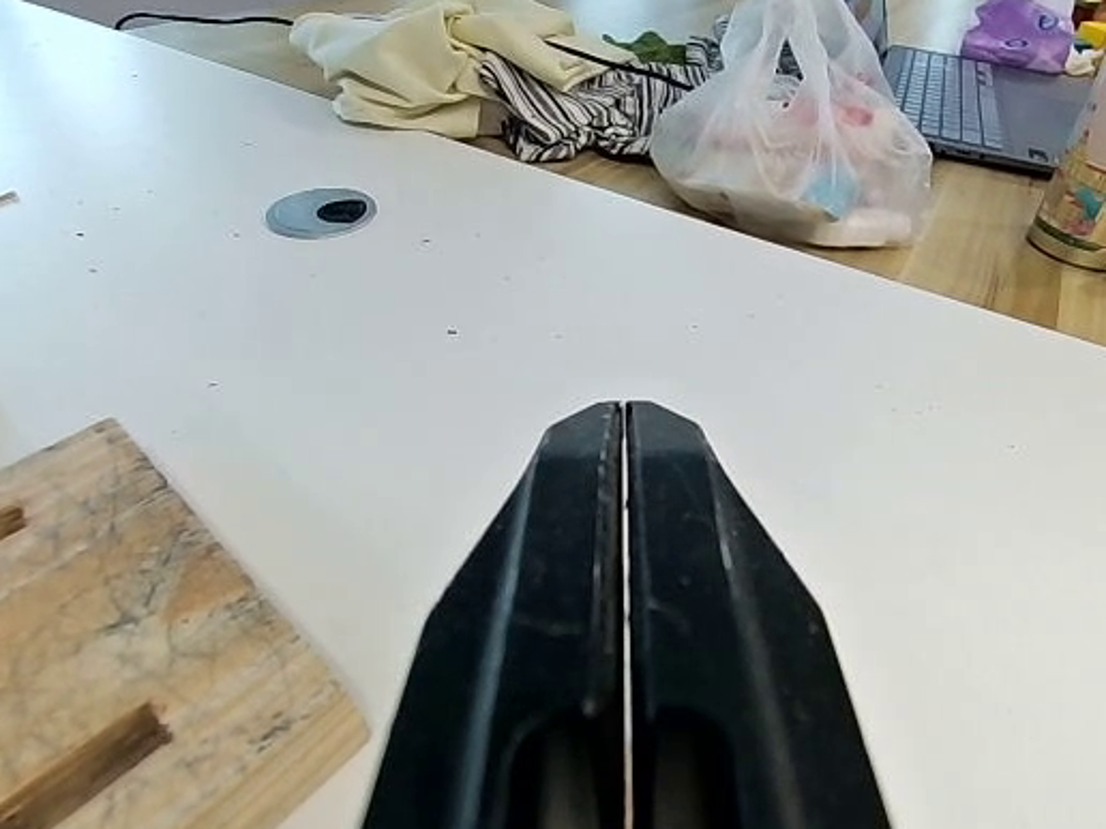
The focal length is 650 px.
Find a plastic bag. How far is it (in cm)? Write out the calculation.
Position in the image: (794, 157)
Endpoints: (721, 49), (930, 175)
Size in pixels = √((930 - 721)² + (175 - 49)²) = 244 px
Real size ≈ 16.7 cm
Distance = focal length · real size / size in pixels = 650 · 16.7 / 244 = 44.5 cm
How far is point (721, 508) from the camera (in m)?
0.072
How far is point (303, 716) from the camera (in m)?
0.152
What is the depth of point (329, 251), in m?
0.363
